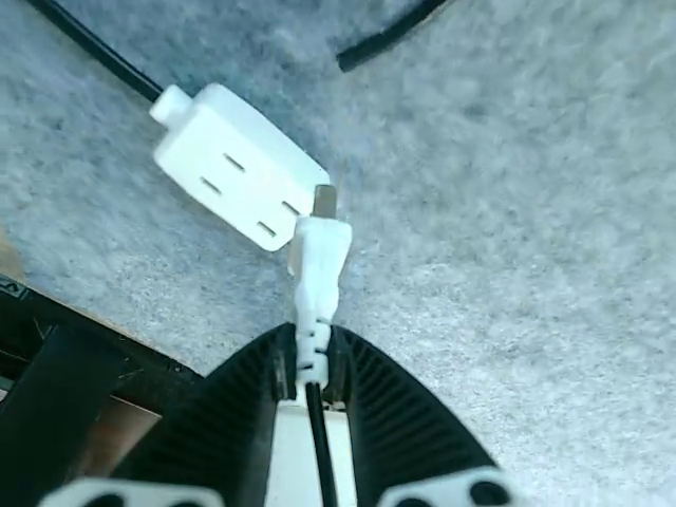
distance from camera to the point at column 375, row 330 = 0.23 meters
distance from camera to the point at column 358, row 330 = 0.23 meters
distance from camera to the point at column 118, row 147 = 0.17 meters
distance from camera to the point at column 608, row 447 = 0.28 meters
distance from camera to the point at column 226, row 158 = 0.15 meters
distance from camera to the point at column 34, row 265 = 0.21 meters
